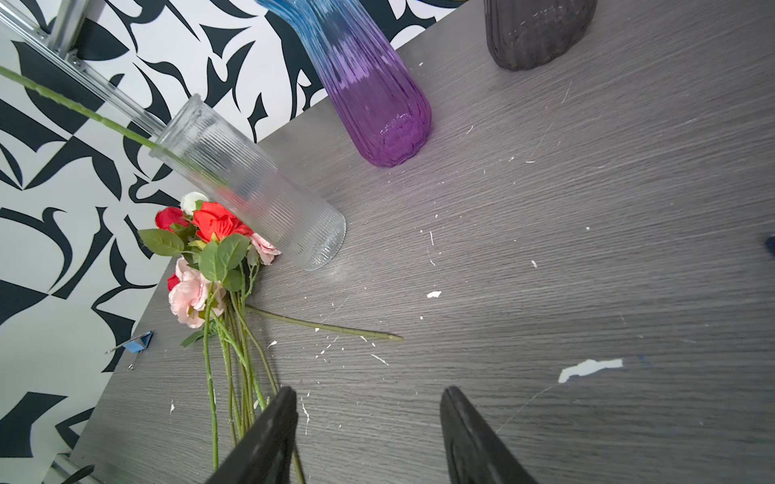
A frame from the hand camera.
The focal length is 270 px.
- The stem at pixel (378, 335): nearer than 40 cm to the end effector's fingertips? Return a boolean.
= true
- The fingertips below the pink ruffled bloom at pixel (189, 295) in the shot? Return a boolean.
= true
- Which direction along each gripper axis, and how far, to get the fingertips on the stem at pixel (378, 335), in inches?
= right: 0.3, down: 3.9, forward: 5.1
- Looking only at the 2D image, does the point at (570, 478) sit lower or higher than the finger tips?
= lower
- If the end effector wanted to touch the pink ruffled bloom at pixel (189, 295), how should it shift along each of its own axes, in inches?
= left: 9.4, down: 5.3, forward: 9.3
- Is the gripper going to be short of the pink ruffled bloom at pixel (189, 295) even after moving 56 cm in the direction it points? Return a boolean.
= false
